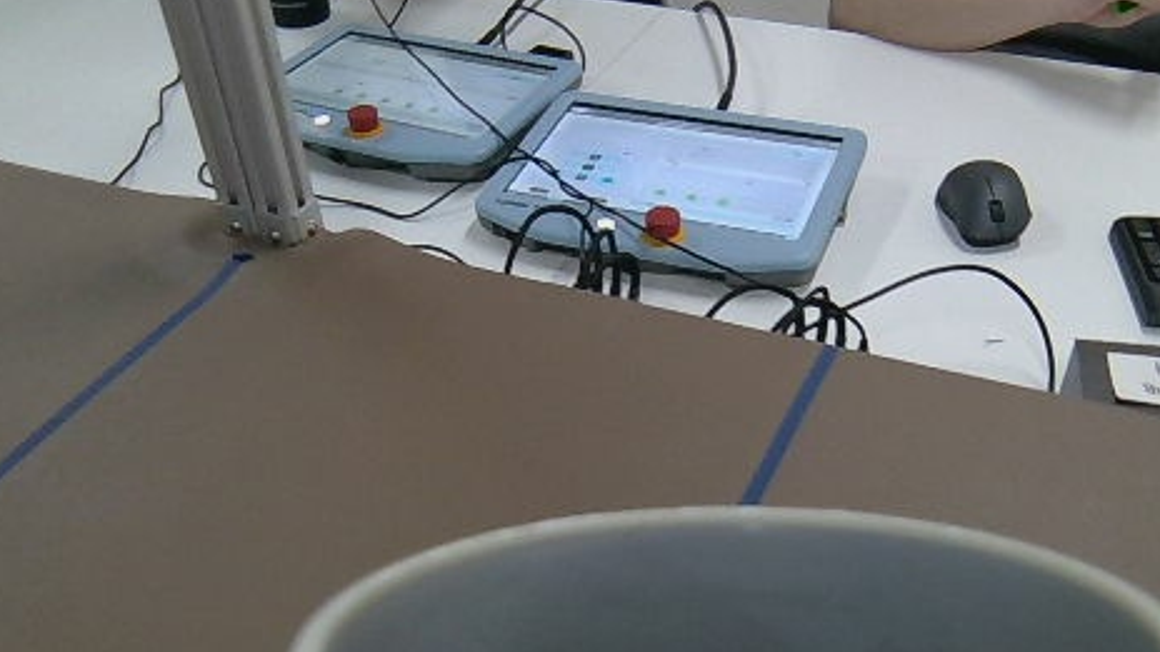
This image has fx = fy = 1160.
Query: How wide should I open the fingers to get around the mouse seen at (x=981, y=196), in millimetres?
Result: roughly 66 mm
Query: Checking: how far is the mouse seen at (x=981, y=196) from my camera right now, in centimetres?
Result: The camera is 96.5 cm from the mouse seen at (x=981, y=196).
